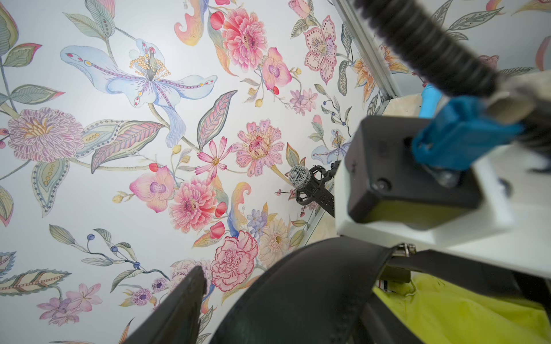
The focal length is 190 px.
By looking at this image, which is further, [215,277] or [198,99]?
[215,277]

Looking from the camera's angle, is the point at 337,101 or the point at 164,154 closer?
the point at 164,154

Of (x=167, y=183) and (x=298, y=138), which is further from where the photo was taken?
(x=298, y=138)

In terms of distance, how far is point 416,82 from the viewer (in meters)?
0.656

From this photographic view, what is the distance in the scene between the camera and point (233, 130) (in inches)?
19.50

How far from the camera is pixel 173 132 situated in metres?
0.436

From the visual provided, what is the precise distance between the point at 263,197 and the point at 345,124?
0.375 meters

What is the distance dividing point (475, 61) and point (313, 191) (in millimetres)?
387

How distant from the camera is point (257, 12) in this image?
1.615ft

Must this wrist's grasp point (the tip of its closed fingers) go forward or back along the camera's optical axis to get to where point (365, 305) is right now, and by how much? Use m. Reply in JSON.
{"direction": "back", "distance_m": 0.027}

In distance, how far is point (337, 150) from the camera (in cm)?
66.5

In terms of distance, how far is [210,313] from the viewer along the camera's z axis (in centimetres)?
51.4

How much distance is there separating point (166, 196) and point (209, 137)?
161 mm

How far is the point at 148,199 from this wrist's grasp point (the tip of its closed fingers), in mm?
430

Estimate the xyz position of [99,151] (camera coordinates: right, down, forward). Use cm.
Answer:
(-34.2, -3.0, 38.1)

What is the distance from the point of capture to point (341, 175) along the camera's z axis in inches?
3.11

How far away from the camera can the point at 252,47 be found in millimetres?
495

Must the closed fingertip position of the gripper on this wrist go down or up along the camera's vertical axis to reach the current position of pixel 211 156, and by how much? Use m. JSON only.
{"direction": "up", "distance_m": 0.077}

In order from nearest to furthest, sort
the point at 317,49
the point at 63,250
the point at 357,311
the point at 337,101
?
1. the point at 357,311
2. the point at 63,250
3. the point at 317,49
4. the point at 337,101

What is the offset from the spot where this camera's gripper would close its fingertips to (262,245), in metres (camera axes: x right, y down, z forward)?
(-0.031, 0.162, 0.469)

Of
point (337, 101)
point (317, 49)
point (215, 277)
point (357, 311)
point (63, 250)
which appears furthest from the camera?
point (337, 101)

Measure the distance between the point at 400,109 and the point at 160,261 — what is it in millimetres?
809

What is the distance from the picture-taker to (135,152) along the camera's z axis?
16.04 inches

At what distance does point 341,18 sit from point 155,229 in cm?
77.1

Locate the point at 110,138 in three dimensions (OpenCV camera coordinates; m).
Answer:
(-0.325, -0.056, 0.387)

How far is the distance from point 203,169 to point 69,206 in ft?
0.828

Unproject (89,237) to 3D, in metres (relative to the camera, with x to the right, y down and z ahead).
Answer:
(-0.368, 0.131, 0.387)
